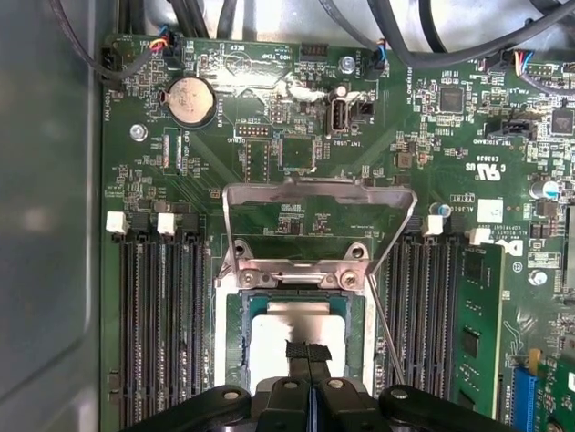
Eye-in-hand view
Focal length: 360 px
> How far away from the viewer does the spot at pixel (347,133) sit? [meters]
0.173
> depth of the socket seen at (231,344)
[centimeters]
17.0
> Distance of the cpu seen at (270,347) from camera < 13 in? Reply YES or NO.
YES
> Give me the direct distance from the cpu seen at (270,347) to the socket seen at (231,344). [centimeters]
2.0
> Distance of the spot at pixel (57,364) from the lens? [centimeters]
13.5
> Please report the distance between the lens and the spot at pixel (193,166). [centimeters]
16.7
